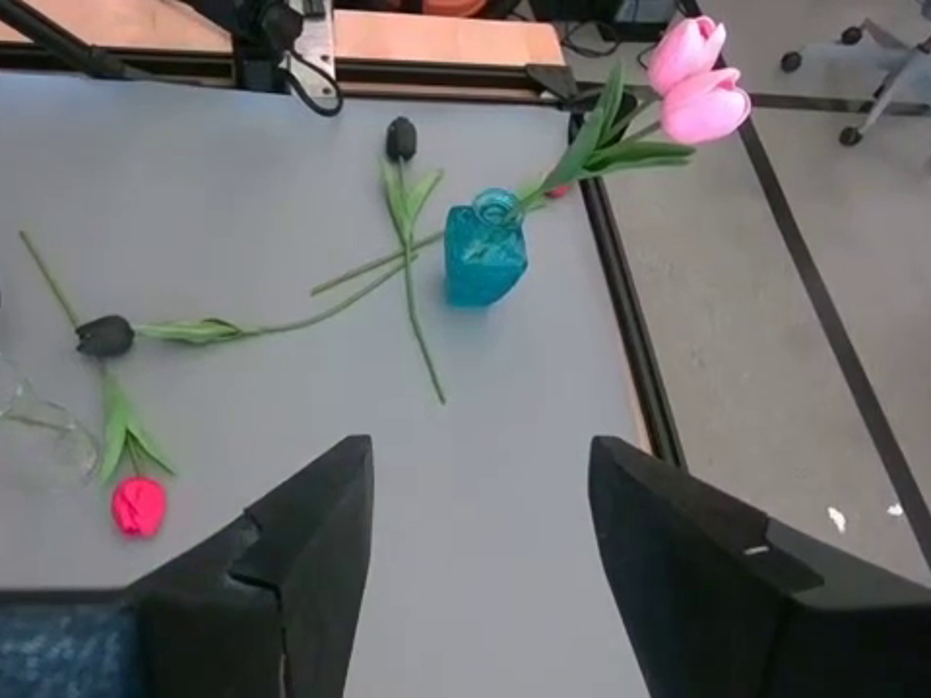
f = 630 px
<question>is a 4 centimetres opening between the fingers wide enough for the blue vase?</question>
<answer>no</answer>
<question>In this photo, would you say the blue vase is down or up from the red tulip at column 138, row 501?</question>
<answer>up</answer>
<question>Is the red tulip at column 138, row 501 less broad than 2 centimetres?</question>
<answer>no</answer>
